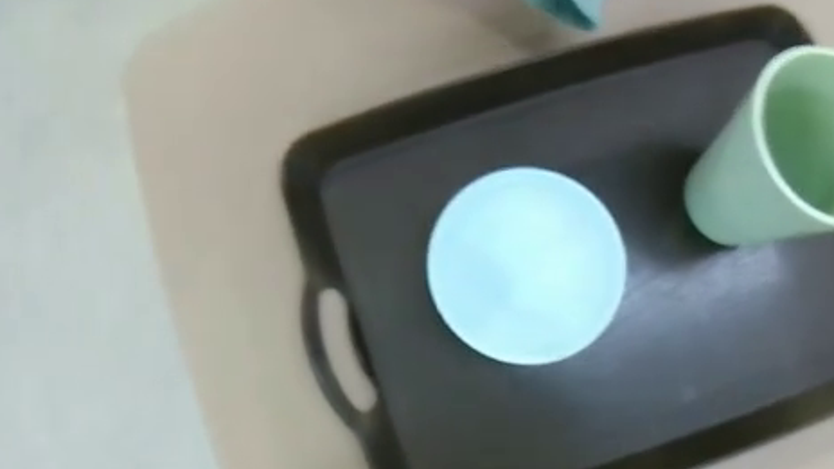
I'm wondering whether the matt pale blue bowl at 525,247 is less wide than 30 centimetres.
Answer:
Yes
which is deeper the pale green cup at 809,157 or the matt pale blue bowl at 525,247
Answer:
The matt pale blue bowl is further.
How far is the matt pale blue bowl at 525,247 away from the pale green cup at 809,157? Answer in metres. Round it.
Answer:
Looks like 0.19 metres.
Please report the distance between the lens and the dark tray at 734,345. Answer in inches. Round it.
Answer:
Close to 18 inches.
